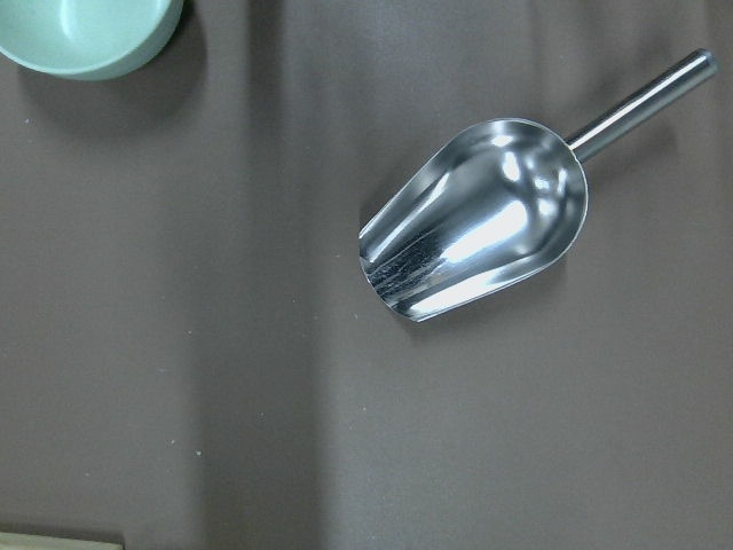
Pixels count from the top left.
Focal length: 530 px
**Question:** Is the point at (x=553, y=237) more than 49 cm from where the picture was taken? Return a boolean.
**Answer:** false

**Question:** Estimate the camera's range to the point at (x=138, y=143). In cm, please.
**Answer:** approximately 36.7 cm

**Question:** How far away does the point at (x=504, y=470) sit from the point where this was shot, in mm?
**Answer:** approximately 352 mm

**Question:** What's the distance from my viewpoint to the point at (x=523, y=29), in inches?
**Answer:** approximately 14.1 in

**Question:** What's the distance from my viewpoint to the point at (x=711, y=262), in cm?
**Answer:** approximately 34.9 cm

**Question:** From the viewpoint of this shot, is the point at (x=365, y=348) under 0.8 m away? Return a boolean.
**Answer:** true

